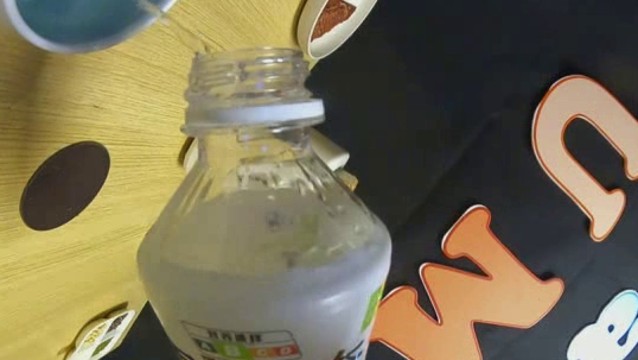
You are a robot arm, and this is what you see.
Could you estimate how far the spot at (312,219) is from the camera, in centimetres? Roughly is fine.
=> 8
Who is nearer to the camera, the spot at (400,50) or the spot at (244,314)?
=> spot at (244,314)
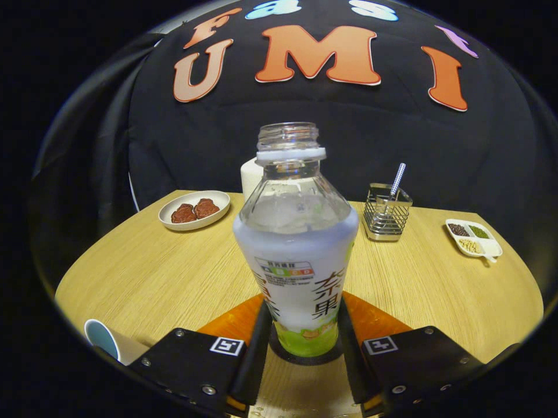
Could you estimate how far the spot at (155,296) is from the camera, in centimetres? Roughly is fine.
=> 23
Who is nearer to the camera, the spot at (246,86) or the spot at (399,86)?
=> spot at (399,86)
